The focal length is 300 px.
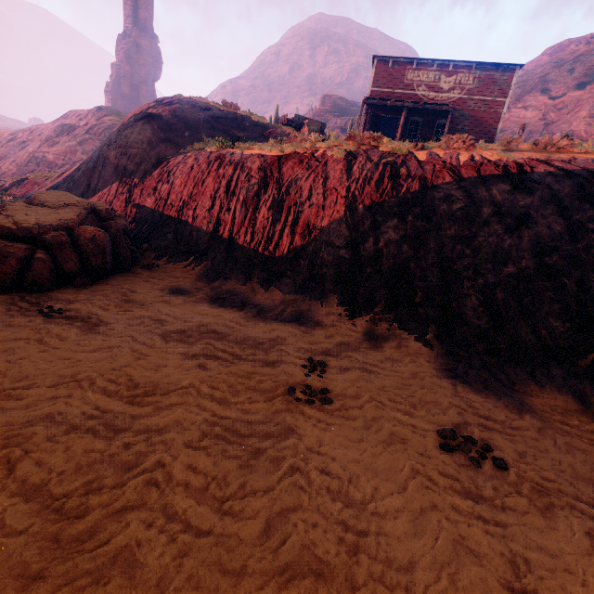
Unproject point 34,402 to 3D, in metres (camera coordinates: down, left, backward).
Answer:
(1.27, 3.15, -3.57)

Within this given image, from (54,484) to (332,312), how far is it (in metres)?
6.23

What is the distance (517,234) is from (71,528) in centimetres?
1019

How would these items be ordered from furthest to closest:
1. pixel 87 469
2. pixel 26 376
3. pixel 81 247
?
pixel 81 247, pixel 26 376, pixel 87 469

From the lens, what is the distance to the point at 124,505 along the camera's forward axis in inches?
102

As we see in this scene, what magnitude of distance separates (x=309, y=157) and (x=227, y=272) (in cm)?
534

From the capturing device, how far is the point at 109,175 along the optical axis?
15172 mm

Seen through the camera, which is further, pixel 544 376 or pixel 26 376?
pixel 544 376

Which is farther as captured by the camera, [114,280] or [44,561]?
[114,280]

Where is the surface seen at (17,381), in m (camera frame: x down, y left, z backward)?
(1.10, 3.64, -3.86)

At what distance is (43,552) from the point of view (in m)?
2.19

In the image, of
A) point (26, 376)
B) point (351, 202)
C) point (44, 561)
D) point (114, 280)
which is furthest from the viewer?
point (351, 202)

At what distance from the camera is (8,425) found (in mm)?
3188

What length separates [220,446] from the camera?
3320mm

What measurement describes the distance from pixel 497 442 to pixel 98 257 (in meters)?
9.19

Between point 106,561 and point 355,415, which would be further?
point 355,415

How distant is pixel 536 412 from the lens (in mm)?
5113

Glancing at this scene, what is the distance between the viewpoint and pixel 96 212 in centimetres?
879

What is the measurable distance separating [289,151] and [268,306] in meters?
7.16

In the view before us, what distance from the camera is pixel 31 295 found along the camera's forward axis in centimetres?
642

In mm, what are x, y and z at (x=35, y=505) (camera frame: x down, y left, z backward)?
(1747, 2191, -2490)

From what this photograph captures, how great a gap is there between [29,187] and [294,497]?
96.7 feet

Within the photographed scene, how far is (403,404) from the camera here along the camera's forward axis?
4.73m
